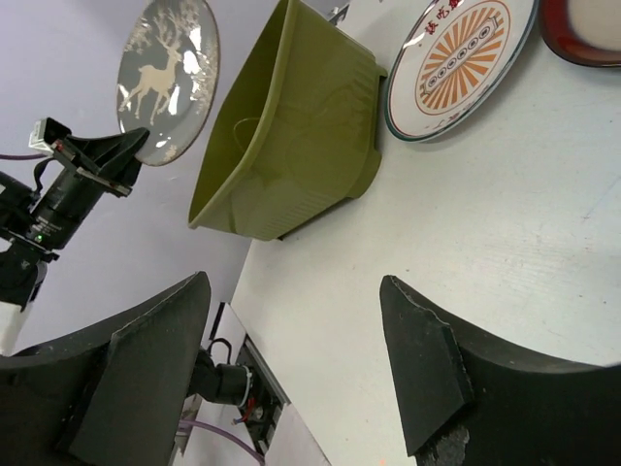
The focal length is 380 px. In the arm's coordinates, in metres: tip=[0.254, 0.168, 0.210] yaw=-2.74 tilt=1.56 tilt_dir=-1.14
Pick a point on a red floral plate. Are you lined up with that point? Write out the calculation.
Red floral plate: at (580, 29)
Going straight down, the gripper lands at: (573, 369)
Offset right in the picture ≈ 0.108 m
Offset up in the picture ≈ 0.216 m
Picture right, in the arm's axes = (cos(yaw), sin(yaw)) = (cos(-2.74), sin(-2.74)) = (-0.920, -0.391)
Picture up, in the arm's axes = (-sin(yaw), cos(yaw)) = (0.391, -0.920)
Move = offset right · picture right + offset up · picture up = 0.108 · (-0.920, -0.391) + 0.216 · (0.391, -0.920) = (-0.015, -0.241) m
New position = tip + move = (0.254, 0.168) + (-0.015, -0.241) = (0.239, -0.073) m
Distance to move = √((-0.015)² + (-0.241)²) = 0.241 m
Lined up (within 0.02 m)? 0.241 ≥ 0.02, so no
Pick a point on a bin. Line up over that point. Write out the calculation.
Bin: at (289, 152)
Going straight down, the gripper lands at: (573, 369)
Offset right in the picture ≈ -0.143 m
Offset up in the picture ≈ 0.263 m
Picture right, in the arm's axes = (cos(yaw), sin(yaw)) = (cos(-2.74), sin(-2.74)) = (-0.920, -0.391)
Picture up, in the arm's axes = (-sin(yaw), cos(yaw)) = (0.391, -0.920)
Move = offset right · picture right + offset up · picture up = -0.143 · (-0.920, -0.391) + 0.263 · (0.391, -0.920) = (0.234, -0.186) m
New position = tip + move = (0.254, 0.168) + (0.234, -0.186) = (0.488, -0.018) m
Distance to move = √(0.234² + (-0.186)²) = 0.299 m
Lined up before the move (within 0.02 m)? 0.299 ≥ 0.02, so no
